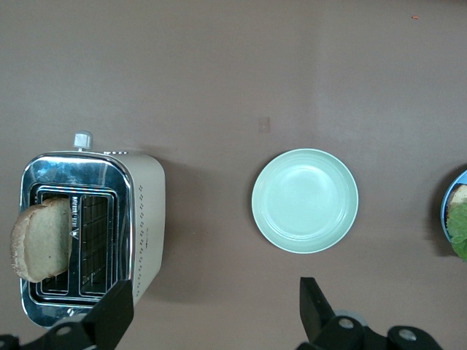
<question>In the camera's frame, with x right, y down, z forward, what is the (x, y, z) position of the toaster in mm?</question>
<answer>(-158, 15, 367)</answer>
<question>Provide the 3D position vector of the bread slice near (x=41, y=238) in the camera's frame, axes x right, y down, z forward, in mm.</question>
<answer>(-245, 76, 352)</answer>
